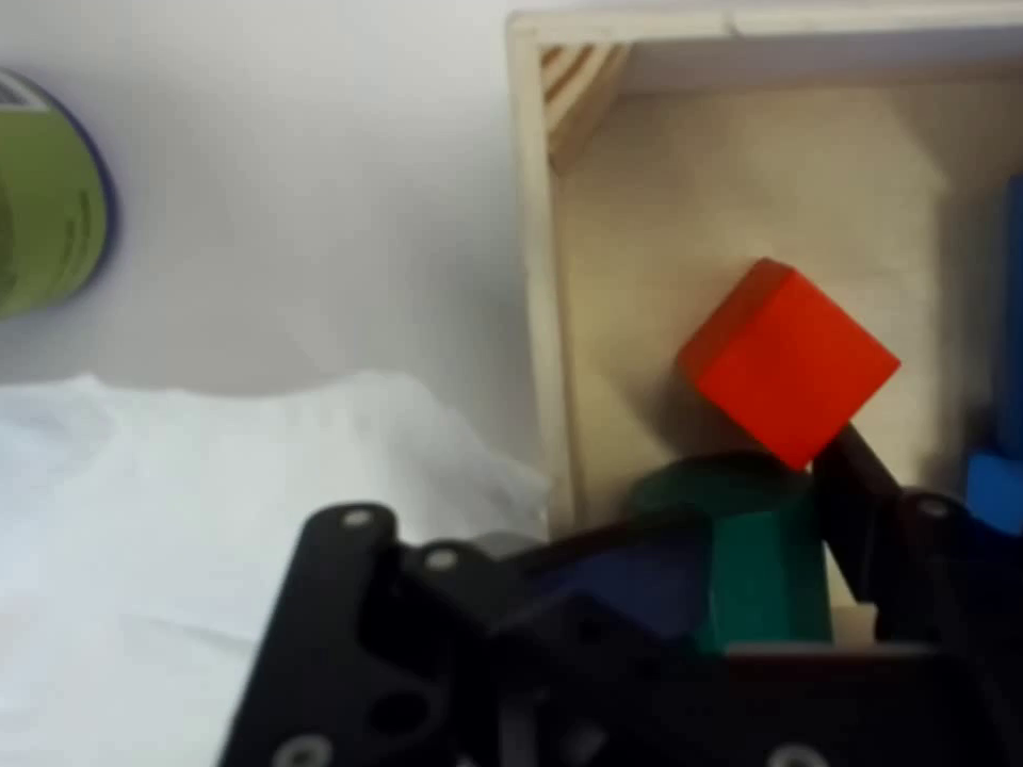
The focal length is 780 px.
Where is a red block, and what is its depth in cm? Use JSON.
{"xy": [789, 365], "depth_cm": 15.3}
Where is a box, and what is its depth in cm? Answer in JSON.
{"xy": [808, 136], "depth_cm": 17.3}
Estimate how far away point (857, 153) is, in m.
0.175
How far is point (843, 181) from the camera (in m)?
0.176
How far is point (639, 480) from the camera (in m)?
0.181
